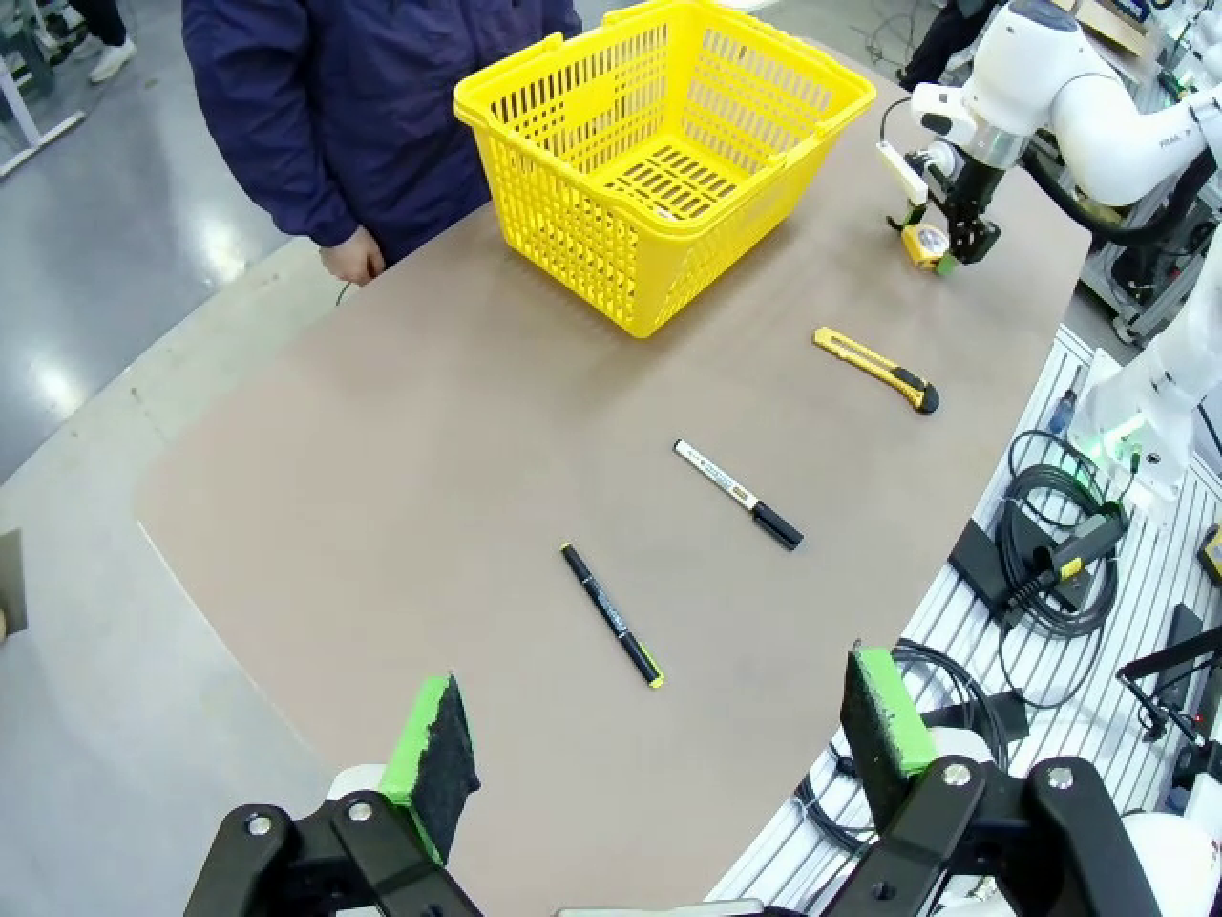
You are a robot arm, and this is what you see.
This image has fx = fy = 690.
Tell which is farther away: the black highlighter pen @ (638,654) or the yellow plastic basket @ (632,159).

The yellow plastic basket.

